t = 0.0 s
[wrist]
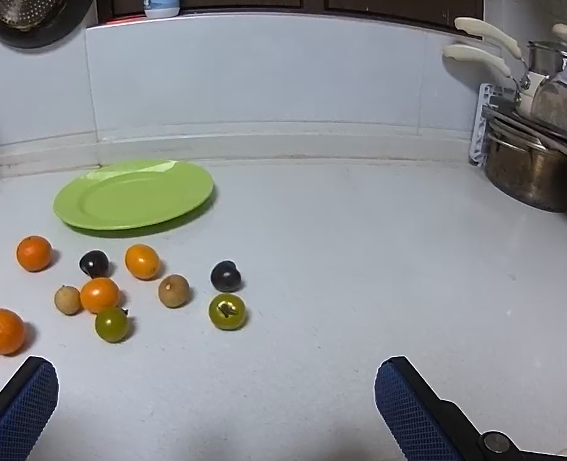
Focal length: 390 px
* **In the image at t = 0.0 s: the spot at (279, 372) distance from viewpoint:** 26.9cm
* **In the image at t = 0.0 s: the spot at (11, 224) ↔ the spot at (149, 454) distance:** 39.5cm
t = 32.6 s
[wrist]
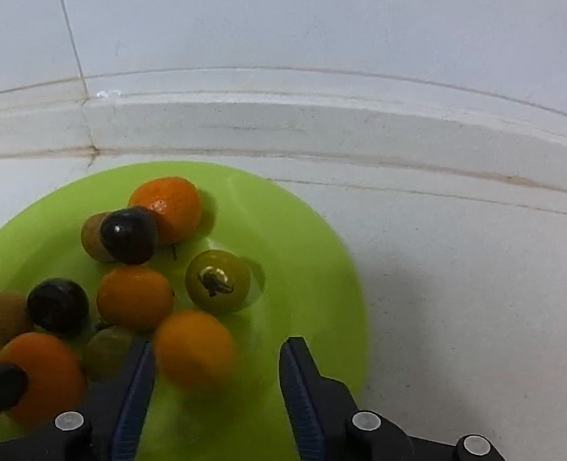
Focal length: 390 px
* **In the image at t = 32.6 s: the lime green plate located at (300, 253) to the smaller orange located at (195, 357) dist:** 7.6cm
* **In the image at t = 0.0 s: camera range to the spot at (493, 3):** 60.9cm
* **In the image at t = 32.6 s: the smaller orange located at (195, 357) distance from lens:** 13.8cm
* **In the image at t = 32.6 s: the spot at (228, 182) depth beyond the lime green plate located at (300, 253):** 3.3cm
